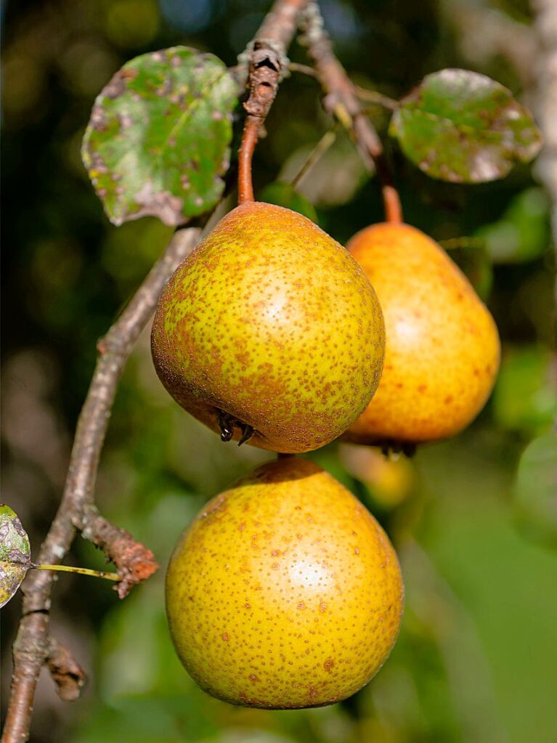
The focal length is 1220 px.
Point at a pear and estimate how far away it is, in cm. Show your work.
Location: (269, 333)
Edges: (227, 215), (314, 447)
Size in the image = √((314 − 227)² + (447 − 215)²) = 248 px
Actual size ≈ 6.2 cm
Distance from the camera = focal length × actual size / size in the image = 1220 × 6.2 / 248 = 30.5 cm
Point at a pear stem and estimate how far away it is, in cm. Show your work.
Location: (247, 158)
Edges: (242, 202), (252, 116)
Size in the image = √((252 − 242)² + (202 − 116)²) = 87 px
Actual size ≈ 2.4 cm
Distance from the camera = focal length × actual size / size in the image = 1220 × 2.4 / 87 = 33.7 cm
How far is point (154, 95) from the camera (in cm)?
36.3
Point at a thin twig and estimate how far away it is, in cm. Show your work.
Location: (315, 155)
Edges: (292, 186), (334, 128)
Size in the image = √((334 − 292)² + (186 − 128)²) = 72 px
Actual size ≈ 2.4 cm
Distance from the camera = focal length × actual size / size in the image = 1220 × 2.4 / 72 = 40.7 cm
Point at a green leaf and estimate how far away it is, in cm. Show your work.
Location: (162, 136)
Edges: (120, 224), (194, 50)
Size in the image = √((194 − 120)² + (224 − 50)²) = 189 px
Actual size ≈ 5.6 cm
Distance from the camera = focal length × actual size / size in the image = 1220 × 5.6 / 189 = 36.1 cm
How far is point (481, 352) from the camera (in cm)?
36.8
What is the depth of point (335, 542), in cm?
32.6
